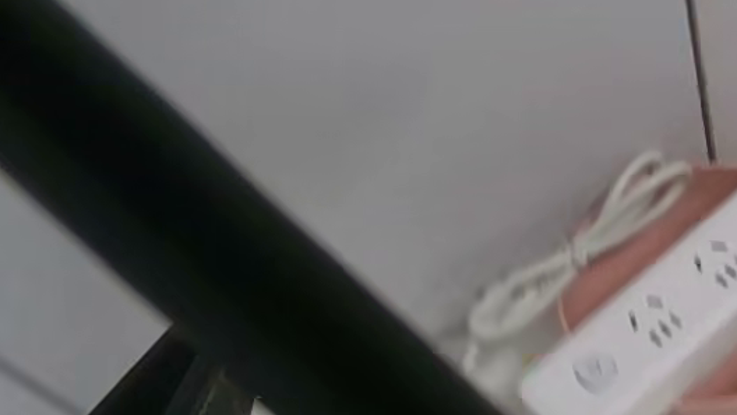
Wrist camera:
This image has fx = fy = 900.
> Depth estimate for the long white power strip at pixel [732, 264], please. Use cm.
Approx. 39.9 centimeters
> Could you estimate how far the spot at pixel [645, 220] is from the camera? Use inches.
Approx. 19.8 inches
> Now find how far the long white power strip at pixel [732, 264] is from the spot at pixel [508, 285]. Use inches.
Approx. 6.1 inches
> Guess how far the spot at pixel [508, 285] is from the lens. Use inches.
Approx. 20.8 inches
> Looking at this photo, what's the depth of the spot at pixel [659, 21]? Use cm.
Approx. 42.5 centimeters
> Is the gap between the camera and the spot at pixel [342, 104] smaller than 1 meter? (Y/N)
Y
